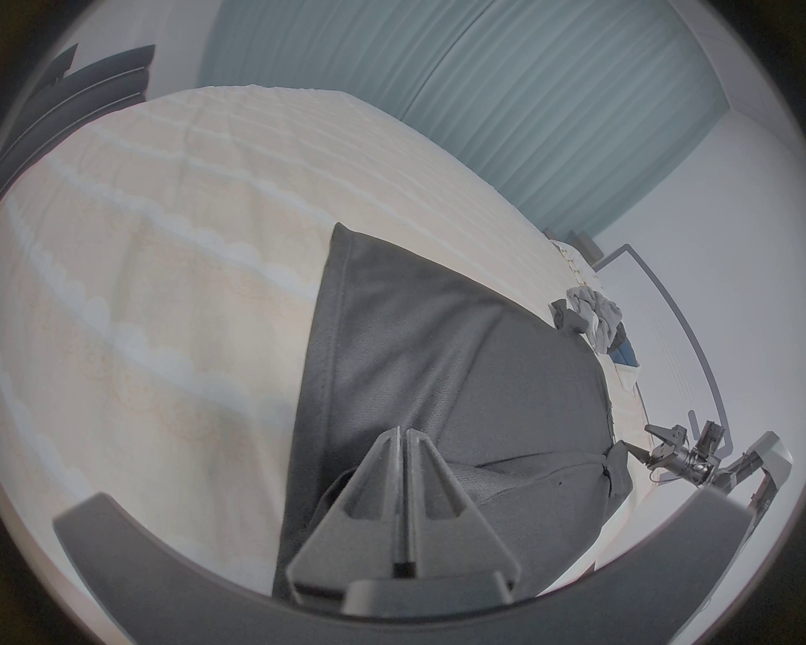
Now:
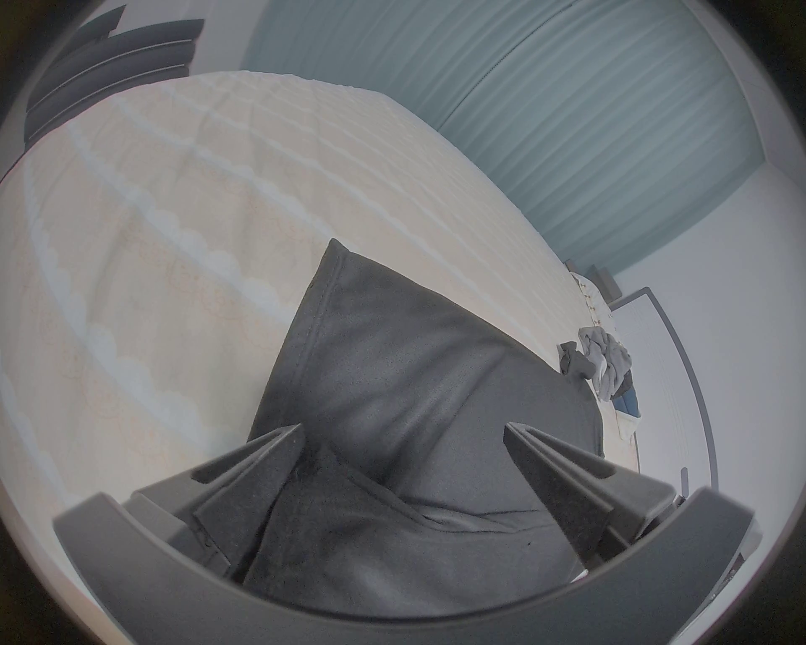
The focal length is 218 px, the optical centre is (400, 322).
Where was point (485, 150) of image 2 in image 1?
[451, 133]
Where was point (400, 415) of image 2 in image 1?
[427, 365]
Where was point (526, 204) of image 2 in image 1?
[498, 180]
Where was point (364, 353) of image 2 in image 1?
[385, 316]
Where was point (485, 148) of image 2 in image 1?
[450, 130]
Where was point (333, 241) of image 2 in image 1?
[338, 225]
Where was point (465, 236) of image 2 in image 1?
[448, 214]
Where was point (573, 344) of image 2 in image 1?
[563, 302]
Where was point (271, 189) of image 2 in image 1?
[270, 187]
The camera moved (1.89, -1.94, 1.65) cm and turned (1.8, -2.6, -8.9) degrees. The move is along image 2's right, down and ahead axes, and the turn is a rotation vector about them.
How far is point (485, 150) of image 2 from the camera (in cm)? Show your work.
Same point in image 1: (451, 133)
Lens distortion: too large to triangulate
Estimated depth ≈ 106.7 cm
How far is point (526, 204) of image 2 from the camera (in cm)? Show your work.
Same point in image 1: (498, 180)
Lens distortion: too large to triangulate
Estimated depth ≈ 123.3 cm
